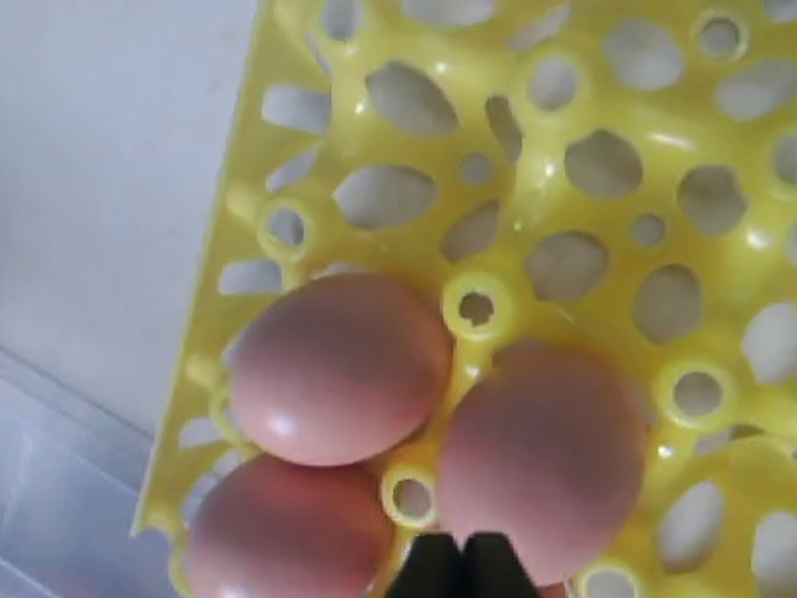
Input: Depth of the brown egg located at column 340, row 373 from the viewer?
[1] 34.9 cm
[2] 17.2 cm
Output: 2
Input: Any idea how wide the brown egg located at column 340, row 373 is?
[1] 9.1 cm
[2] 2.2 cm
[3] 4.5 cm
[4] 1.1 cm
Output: 3
